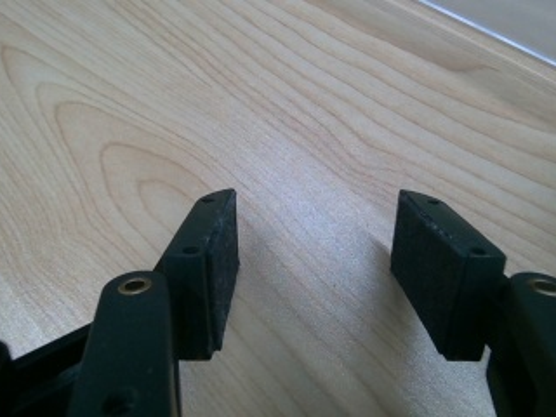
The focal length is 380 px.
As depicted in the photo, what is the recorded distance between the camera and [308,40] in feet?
0.517

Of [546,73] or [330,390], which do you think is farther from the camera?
[546,73]

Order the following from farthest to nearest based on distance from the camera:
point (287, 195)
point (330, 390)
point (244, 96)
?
point (244, 96) > point (287, 195) > point (330, 390)

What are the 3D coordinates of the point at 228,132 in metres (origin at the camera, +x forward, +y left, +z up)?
(0.133, 0.017, 0.027)

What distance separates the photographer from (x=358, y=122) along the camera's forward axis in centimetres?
13.5

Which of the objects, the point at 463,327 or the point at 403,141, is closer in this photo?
the point at 463,327

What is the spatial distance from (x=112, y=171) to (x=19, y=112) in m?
0.047

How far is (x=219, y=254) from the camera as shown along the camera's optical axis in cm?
7.6

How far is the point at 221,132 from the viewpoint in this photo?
133 mm

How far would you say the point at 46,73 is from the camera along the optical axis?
14.8 cm

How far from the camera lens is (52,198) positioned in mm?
120

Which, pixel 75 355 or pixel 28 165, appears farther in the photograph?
pixel 28 165

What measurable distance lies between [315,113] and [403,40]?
0.057 meters

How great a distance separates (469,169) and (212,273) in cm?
9.7

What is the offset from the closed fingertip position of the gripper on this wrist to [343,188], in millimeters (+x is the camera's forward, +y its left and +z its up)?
(9, -10, 13)

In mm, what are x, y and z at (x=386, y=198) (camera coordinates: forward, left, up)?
(119, -35, 3)

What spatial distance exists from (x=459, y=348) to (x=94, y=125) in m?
0.131

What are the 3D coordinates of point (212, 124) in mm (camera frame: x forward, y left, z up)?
(135, 23, 30)

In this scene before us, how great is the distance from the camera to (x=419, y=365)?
0.095m

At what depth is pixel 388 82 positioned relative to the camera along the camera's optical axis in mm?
145

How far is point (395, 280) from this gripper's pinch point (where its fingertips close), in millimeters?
27

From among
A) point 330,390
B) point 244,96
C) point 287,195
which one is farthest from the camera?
point 244,96

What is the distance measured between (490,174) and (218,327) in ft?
0.335

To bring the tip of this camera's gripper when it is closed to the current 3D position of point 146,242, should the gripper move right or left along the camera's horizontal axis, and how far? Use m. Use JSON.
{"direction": "left", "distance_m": 0.050}

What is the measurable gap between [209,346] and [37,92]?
0.126 metres

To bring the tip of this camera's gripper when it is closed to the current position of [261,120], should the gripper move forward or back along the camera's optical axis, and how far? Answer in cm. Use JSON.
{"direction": "forward", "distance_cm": 2.4}

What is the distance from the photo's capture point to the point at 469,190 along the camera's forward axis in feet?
0.396
